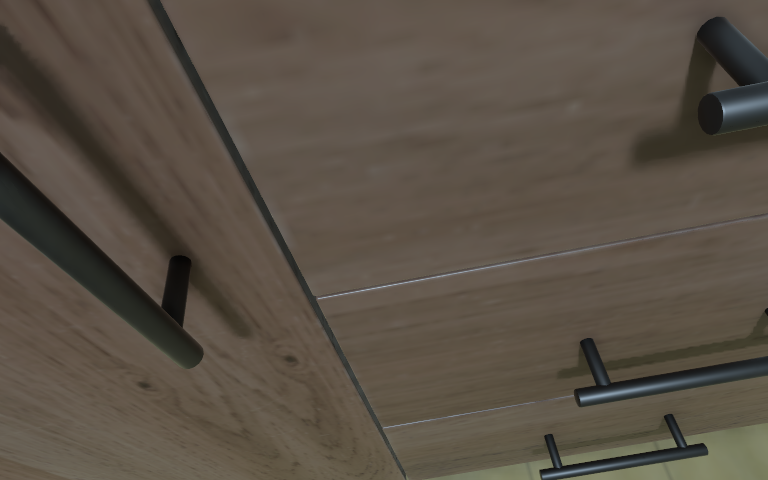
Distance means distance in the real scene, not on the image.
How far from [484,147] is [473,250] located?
0.068 m

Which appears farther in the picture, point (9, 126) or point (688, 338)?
point (688, 338)

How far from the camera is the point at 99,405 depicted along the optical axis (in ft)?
1.109

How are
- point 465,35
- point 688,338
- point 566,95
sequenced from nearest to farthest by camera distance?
point 465,35 → point 566,95 → point 688,338

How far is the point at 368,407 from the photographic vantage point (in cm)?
41.4

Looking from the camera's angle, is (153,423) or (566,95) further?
(153,423)

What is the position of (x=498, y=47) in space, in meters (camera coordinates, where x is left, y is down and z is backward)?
(-0.037, -0.061, -0.159)

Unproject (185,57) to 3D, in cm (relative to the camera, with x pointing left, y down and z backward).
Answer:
(6.2, -5.7, -15.5)

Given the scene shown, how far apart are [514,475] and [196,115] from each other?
0.683 m

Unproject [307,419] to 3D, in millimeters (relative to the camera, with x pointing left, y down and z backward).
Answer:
(63, 147, -409)

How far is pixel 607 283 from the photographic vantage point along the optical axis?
0.948ft

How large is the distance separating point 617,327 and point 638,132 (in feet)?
0.607

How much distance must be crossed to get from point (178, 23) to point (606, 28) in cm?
13.0

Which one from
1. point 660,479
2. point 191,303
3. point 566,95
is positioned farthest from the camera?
point 660,479

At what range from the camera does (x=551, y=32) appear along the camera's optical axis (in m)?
0.157

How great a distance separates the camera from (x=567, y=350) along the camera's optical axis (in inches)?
14.17

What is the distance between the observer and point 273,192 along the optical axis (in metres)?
0.198

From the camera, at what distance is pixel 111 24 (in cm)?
13.9

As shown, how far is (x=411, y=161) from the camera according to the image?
19.4cm

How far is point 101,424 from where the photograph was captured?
36.5 centimetres

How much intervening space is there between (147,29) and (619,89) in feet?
0.511

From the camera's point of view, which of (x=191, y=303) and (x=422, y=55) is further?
(x=191, y=303)

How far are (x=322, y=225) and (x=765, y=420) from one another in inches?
26.09
